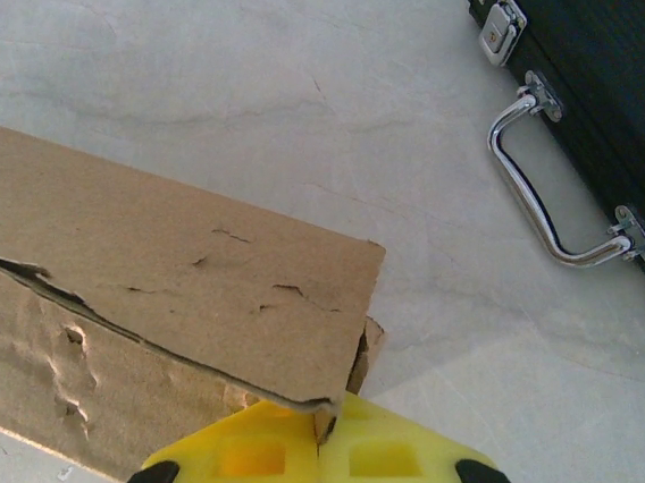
Query: The surface at (401, 440) or the surface at (422, 319), which one's closer?
Result: The surface at (401, 440)
Query: Depth estimate for the surface at (361, 147), please.
Result: 292 millimetres
Query: Distance of the surface at (525, 73) relative to the surface at (422, 319)?
Result: 163 millimetres
